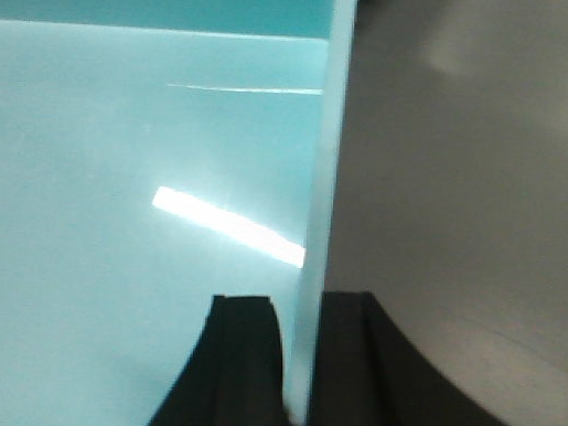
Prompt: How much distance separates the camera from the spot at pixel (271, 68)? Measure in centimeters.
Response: 21.4

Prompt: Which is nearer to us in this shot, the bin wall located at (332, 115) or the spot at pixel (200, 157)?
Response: bin wall located at (332, 115)

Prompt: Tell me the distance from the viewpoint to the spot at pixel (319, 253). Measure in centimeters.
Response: 12.2

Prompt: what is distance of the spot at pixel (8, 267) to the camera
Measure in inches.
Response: 8.3

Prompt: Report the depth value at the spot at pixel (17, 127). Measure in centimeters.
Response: 21.4

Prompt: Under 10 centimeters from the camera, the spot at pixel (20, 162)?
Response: nope

